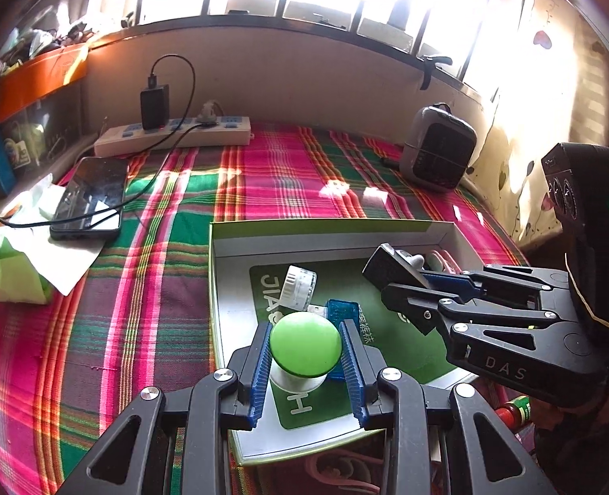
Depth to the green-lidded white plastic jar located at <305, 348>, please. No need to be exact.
0.10 metres

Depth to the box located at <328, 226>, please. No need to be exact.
0.19 metres

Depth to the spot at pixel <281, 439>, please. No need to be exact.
0.10 metres

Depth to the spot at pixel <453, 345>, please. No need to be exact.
0.09 metres

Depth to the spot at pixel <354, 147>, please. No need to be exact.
0.43 metres

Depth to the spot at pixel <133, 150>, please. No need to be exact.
0.28 metres

